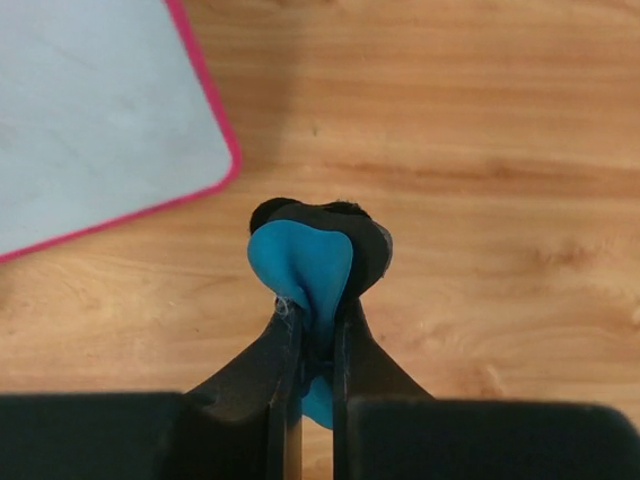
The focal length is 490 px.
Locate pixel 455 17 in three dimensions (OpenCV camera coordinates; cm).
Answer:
(9.0, -14.7, 31.5)

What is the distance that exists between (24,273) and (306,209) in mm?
239

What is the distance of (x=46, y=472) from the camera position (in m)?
0.031

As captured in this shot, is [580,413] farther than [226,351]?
No

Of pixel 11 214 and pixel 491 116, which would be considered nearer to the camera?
pixel 11 214

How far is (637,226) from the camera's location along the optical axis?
30.9 cm

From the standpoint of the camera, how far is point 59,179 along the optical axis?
0.238 metres

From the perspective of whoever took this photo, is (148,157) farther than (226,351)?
No

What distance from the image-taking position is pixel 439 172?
1.009 feet

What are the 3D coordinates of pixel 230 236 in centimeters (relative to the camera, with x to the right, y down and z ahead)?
(-5.4, -0.2, 30.1)

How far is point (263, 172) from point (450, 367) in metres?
0.169

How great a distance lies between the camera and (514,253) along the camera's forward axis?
0.305 metres

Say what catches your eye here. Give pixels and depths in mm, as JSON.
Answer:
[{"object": "blue cloth", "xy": [307, 264], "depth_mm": 123}]

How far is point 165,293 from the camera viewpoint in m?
0.297

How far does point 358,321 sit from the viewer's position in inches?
4.68

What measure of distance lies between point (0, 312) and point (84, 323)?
0.049 meters

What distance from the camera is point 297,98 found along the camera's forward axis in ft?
1.011

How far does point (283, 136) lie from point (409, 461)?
11.35 inches
